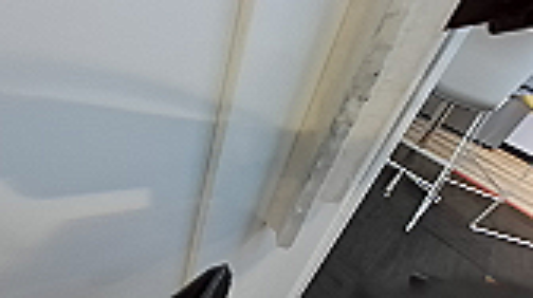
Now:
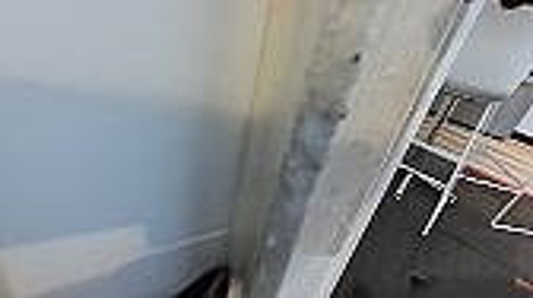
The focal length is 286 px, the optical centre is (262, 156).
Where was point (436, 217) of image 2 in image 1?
[420, 215]
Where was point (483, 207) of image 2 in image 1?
[465, 210]
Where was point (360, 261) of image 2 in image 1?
[345, 248]
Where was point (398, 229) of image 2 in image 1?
[383, 223]
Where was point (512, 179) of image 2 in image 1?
[495, 187]
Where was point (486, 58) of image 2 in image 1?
[481, 69]
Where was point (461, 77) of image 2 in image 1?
[455, 85]
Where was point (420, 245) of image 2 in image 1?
[402, 239]
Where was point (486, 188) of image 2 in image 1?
[472, 194]
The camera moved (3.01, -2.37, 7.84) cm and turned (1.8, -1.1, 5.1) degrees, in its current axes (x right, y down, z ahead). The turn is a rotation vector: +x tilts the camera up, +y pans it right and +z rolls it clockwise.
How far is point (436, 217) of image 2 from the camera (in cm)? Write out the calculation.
Match in image 1: (420, 215)
Lens distortion: small
Without the rotation = (420, 215) rotated by (-1.8, 1.1, -5.1) degrees = (433, 210)
Disparity in y = 210 - 217 = -7 px, too small to triangulate
Depth ≈ 167.3 cm
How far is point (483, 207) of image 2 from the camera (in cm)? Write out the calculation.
Match in image 1: (465, 210)
Lens distortion: small
Without the rotation = (465, 210) rotated by (-1.8, 1.1, -5.1) degrees = (479, 201)
Disparity in y = 201 - 207 = -6 px, too small to triangulate
Depth ≈ 183.7 cm
